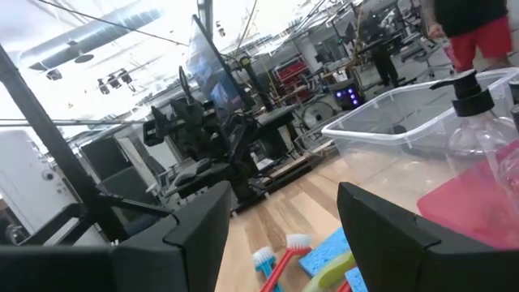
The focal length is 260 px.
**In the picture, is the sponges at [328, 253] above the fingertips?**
No

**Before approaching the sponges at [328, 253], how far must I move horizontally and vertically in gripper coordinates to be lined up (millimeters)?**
Right 93 mm and down 232 mm

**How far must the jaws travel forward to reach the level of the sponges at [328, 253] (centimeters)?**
21.5 cm

